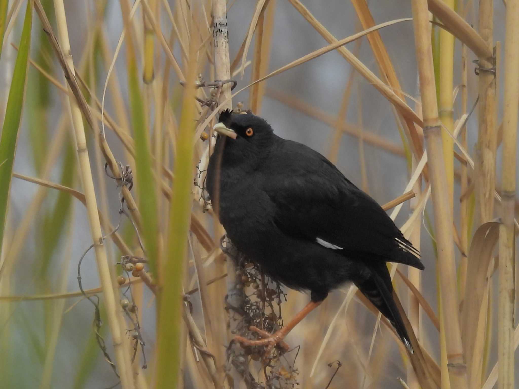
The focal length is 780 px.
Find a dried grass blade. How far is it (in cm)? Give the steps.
Pixel: (313, 57)
Edge pixels: (199, 125), (411, 19)
Size in the image = sqrt((411 - 199)**2 + (125 - 19)**2) = 237 px
Physical size ~ 15.6 cm
Depth = focal length * physical size / size in the image = 780 * 15.6 / 237 = 51.3 cm
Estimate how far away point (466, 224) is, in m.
0.596
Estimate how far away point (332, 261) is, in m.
0.645
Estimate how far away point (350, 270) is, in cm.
65.5
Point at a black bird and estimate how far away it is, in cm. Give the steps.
Pixel: (301, 218)
Edge pixels: (214, 128), (411, 348)
Size in the image = sqrt((411 - 214)**2 + (348 - 128)**2) = 295 px
Physical size ~ 24.2 cm
Depth = focal length * physical size / size in the image = 780 * 24.2 / 295 = 64.0 cm
